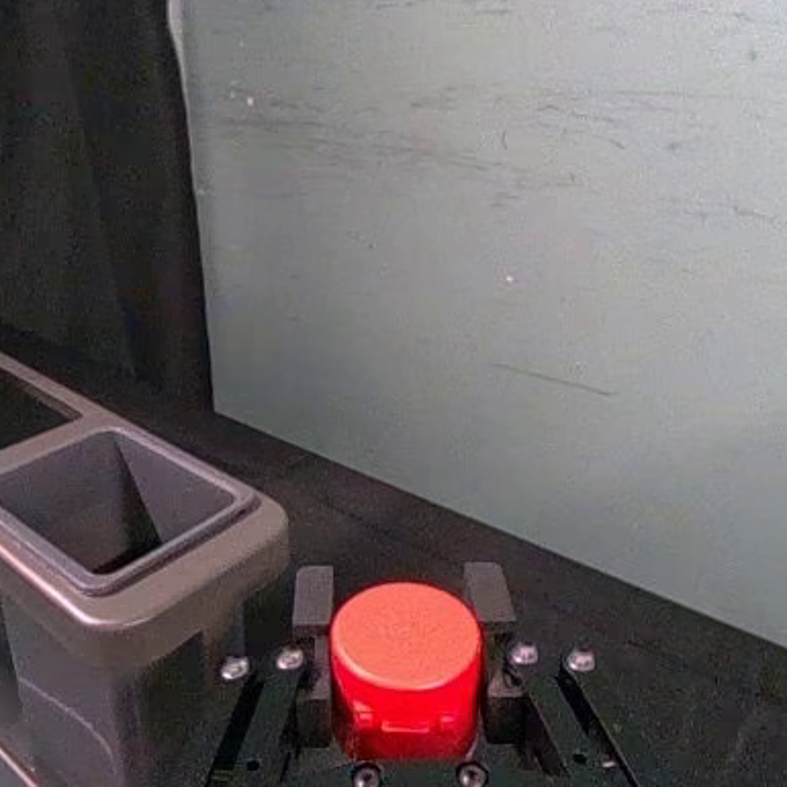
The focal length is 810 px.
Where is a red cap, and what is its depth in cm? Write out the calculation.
Location: (405, 653)
Edges: (330, 671), (483, 671)
Span in pixels = 483 - 330 = 153 px
Real span ~ 2.4 cm
Depth = focal length * real span / span in pixels = 810 * 2.4 / 153 = 12.7 cm
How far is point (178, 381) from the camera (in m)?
1.001
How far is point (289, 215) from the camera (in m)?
0.897
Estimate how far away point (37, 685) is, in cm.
22.6
